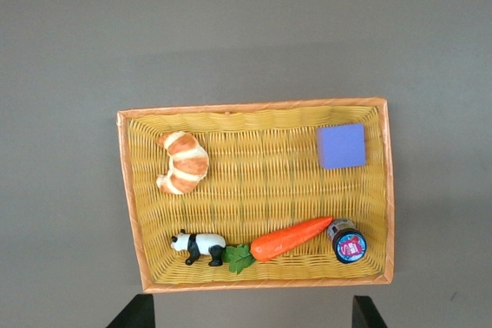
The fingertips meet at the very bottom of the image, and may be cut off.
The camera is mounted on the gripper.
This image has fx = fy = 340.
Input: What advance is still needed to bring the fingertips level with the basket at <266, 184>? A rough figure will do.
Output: 40 centimeters along the approach axis.
